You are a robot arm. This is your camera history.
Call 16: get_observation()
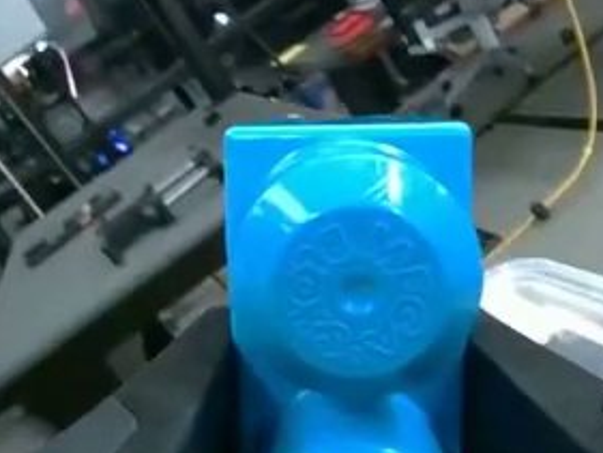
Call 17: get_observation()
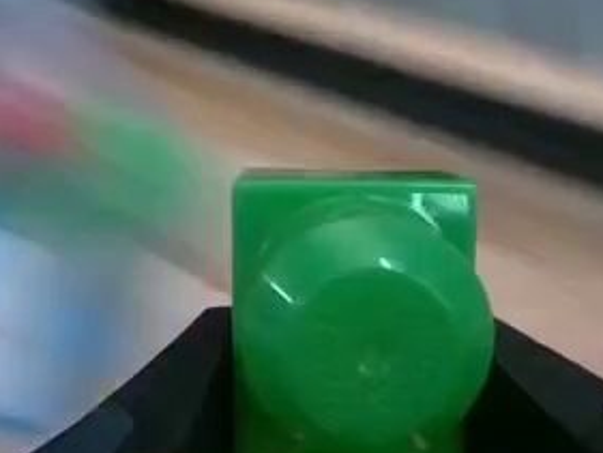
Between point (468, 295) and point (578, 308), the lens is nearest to point (468, 295).
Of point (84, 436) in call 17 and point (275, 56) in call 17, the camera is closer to point (84, 436) in call 17.
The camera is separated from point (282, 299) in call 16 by 0.076 metres.
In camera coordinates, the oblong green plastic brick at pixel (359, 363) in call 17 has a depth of 0.074 metres.
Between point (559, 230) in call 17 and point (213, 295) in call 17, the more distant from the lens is point (213, 295) in call 17.
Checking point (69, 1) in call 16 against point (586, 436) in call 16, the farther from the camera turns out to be point (69, 1) in call 16.
